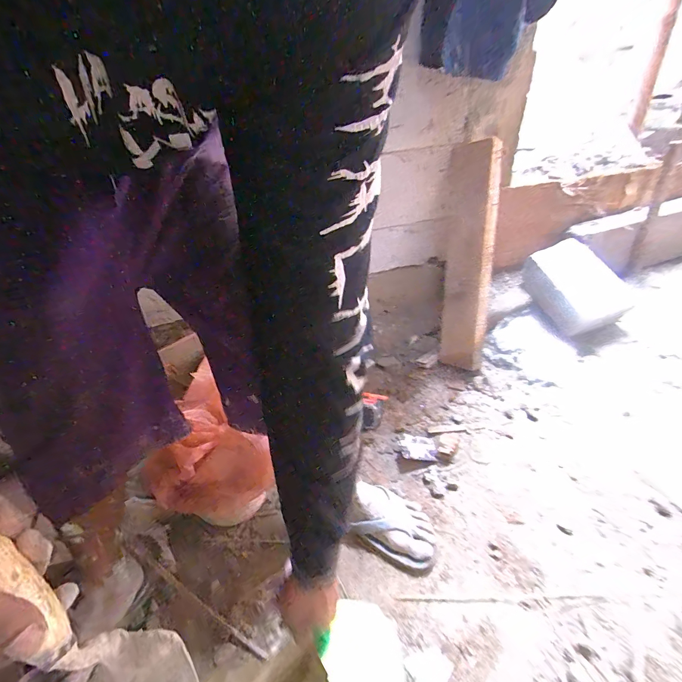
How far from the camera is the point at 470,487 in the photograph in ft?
2.638

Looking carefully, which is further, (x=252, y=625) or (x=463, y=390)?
(x=463, y=390)

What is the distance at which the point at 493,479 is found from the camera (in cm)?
81.1

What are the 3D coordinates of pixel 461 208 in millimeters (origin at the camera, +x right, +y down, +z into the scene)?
(364, -398, 1032)

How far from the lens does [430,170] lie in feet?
3.483

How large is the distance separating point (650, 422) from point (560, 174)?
3.615ft

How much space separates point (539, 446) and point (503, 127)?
0.955m

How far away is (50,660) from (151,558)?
0.603m

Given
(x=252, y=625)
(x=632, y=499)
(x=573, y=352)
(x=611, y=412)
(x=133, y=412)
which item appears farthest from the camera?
(x=573, y=352)

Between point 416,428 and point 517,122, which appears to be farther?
point 517,122

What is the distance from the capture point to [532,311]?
113.3 cm

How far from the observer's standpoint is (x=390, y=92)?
18.3 cm

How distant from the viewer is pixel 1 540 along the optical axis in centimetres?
22.6

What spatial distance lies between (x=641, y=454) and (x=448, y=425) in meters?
0.433

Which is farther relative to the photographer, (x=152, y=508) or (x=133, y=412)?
(x=152, y=508)

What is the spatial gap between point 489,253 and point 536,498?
0.646m

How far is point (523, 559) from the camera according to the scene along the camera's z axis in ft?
2.194

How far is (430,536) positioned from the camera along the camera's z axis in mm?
685

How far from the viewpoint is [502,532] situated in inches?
28.09

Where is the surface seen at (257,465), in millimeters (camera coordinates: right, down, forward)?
(-169, 254, 696)

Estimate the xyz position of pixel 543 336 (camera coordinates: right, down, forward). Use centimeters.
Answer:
(65.9, -1.5, 111.2)

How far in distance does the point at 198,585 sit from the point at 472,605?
531 mm

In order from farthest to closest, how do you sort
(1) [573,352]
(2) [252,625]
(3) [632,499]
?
(1) [573,352] > (3) [632,499] > (2) [252,625]
